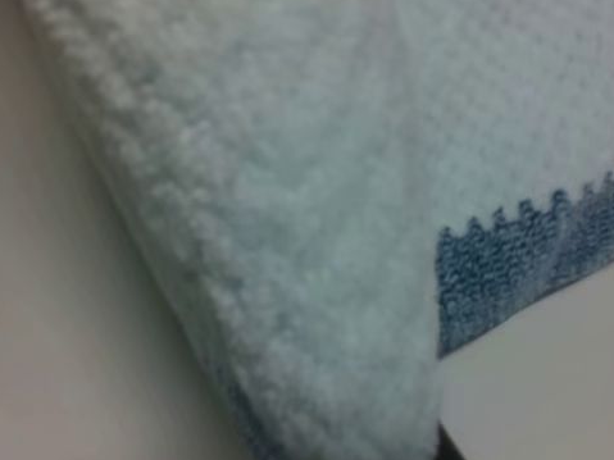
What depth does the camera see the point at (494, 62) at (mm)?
218 mm
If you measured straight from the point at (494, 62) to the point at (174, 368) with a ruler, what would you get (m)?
0.130 m
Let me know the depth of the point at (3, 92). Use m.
0.217 m
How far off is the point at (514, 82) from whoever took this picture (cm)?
22.0 cm
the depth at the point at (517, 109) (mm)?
222 mm
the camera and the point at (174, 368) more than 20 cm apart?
Yes
